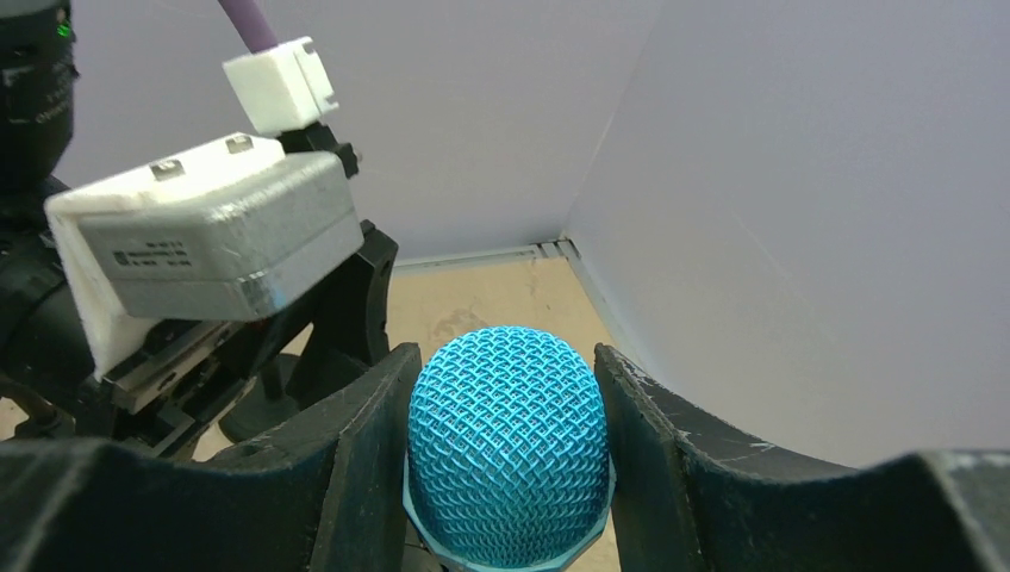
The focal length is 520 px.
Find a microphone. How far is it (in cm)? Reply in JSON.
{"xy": [506, 477], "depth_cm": 9.9}
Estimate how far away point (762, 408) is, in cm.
54.7
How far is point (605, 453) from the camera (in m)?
0.109
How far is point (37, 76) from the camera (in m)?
0.127
